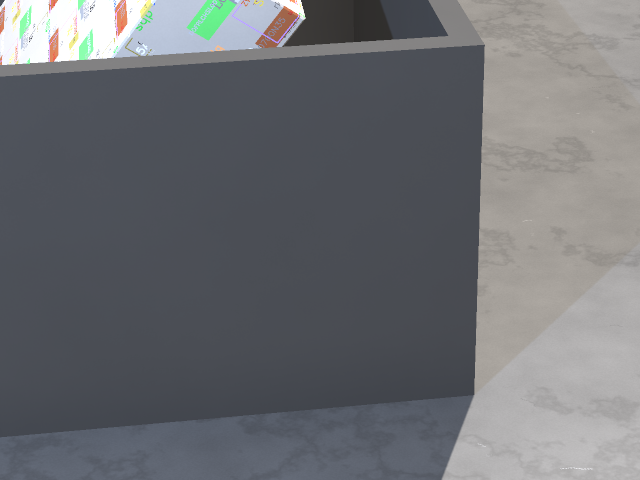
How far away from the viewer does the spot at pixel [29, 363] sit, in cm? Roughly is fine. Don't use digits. sixty-nine centimetres
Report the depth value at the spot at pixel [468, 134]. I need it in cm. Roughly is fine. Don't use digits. sixty-six centimetres
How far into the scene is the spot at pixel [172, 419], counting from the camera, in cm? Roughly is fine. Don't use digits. seventy-one centimetres
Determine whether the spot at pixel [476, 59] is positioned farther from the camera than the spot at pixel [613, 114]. no
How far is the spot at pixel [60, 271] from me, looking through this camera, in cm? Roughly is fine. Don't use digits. sixty-seven centimetres
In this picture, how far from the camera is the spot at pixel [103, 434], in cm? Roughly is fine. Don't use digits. seventy centimetres
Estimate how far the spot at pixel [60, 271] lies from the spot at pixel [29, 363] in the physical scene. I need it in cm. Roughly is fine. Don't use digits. five centimetres
